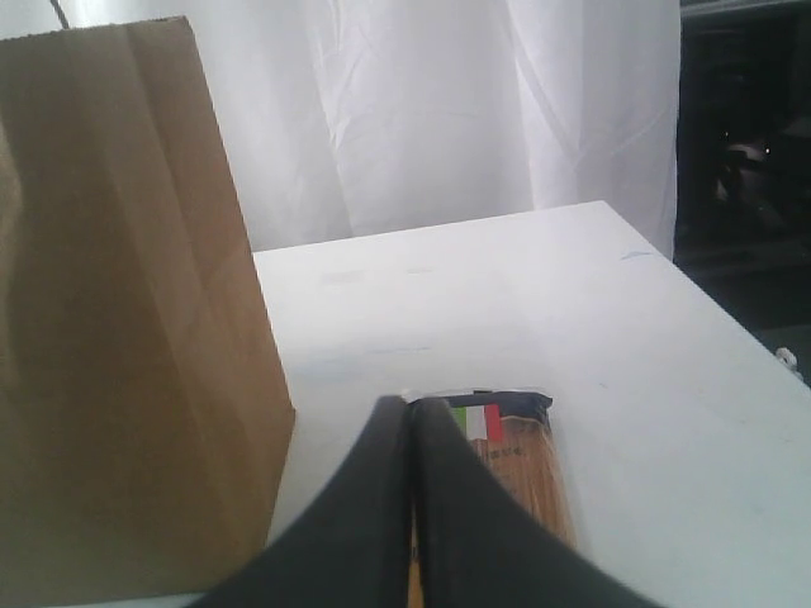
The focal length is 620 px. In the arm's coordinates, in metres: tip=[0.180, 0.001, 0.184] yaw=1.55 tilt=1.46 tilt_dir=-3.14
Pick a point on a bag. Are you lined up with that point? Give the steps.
Bag: at (147, 412)
Where the gripper would land if lowered vertically: below the image
Offset right in the image ~ -0.119 m
Offset up in the image ~ 0.119 m
Image right, in the arm's axes = (cos(yaw), sin(yaw)) = (cos(1.55), sin(1.55)) = (0.021, 1.000)
Image up, in the arm's axes = (-sin(yaw), cos(yaw)) = (-1.000, 0.021)
Move = offset right * image right + offset up * image up = -0.119 * (0.021, 1.000) + 0.119 * (-1.000, 0.021) = (-0.121, -0.117) m
Target = tip + move = (0.180, 0.001) + (-0.121, -0.117) = (0.059, -0.116) m
Distance to move = sqrt((-0.121)**2 + (-0.117)**2) = 0.168 m
Lined up (within 0.02 m)? 0.168 >= 0.02, so no
